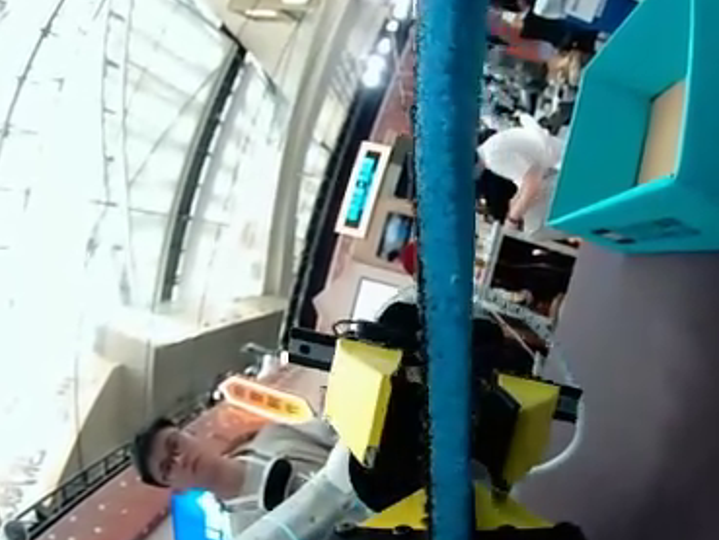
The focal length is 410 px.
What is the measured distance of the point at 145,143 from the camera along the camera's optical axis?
5262 millimetres

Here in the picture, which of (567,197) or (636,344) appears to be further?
(567,197)

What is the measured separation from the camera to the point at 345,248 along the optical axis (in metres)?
7.79

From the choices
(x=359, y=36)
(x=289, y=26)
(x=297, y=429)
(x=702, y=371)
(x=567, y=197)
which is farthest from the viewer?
(x=359, y=36)

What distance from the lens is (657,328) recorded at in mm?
402

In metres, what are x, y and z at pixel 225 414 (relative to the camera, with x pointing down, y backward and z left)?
(1.717, -4.787, 1.774)

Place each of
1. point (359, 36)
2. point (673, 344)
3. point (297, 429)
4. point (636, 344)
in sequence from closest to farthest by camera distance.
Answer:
point (673, 344) → point (636, 344) → point (297, 429) → point (359, 36)

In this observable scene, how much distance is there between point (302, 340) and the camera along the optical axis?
0.611 feet

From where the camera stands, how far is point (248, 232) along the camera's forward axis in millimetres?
7080

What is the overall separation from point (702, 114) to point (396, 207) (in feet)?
24.07

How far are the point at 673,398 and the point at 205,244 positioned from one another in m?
6.88

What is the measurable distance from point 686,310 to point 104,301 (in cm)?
624.3

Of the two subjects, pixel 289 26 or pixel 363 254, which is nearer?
pixel 289 26

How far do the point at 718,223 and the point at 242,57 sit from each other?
737.2cm

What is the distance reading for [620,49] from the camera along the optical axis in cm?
45.3

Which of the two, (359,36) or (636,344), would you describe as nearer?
(636,344)

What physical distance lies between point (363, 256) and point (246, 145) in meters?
2.93

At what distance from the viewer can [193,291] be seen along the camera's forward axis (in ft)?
21.36

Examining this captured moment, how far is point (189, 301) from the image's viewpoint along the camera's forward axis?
648.7 cm

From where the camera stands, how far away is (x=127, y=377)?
494.5cm

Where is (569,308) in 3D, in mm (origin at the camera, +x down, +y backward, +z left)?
(71, -741, -418)

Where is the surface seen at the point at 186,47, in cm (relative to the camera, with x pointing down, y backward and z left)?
(-344.9, -528.3, 284.7)

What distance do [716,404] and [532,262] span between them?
238.8 centimetres
